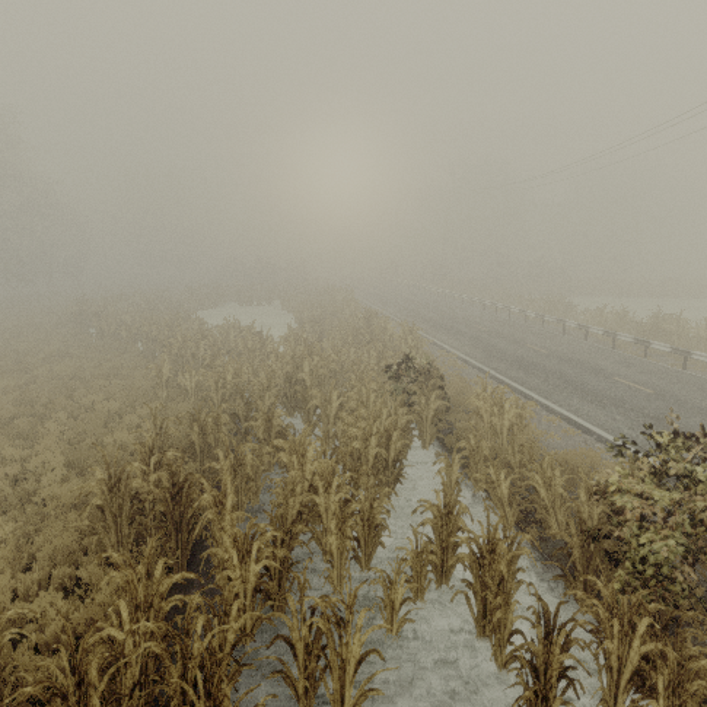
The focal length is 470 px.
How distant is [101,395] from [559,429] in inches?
539

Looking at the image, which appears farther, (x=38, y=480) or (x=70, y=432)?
(x=70, y=432)

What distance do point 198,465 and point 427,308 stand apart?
26.8 metres

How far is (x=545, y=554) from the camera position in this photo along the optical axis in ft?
26.3

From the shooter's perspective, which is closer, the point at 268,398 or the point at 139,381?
the point at 268,398

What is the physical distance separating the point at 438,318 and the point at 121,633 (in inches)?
1051

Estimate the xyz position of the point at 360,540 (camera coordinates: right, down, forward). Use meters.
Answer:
(0.15, 2.94, 7.71)

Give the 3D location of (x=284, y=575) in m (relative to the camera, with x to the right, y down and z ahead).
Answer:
(-0.93, 3.09, 6.93)

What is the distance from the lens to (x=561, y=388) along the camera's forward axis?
606 inches

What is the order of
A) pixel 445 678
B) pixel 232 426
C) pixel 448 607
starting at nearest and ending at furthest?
pixel 445 678 < pixel 448 607 < pixel 232 426

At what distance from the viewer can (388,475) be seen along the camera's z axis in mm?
9964

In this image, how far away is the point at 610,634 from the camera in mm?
5227

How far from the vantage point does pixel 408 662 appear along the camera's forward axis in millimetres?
6347

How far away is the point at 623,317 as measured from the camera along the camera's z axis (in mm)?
22749

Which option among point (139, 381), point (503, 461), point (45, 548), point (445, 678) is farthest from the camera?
point (139, 381)

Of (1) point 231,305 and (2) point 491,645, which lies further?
(1) point 231,305

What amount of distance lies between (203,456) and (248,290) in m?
34.1

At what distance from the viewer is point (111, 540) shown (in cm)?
783

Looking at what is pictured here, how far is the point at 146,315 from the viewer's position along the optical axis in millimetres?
25167

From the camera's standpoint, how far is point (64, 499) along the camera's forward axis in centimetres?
922

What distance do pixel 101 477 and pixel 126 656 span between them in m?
3.20

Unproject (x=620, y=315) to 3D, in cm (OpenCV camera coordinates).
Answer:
(1357, -196, 2275)
